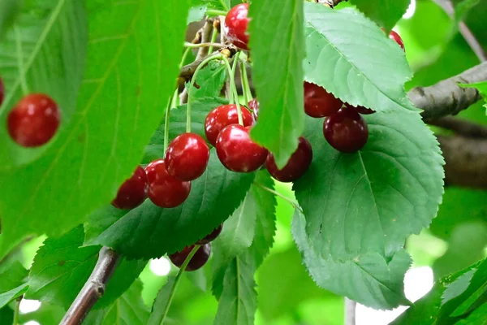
The real width of the dark red cherry seen at x=33, y=120 is roughly 1.8 cm.
Along the camera's viewing axis, the dark red cherry seen at x=33, y=120 is 30.9 cm out.
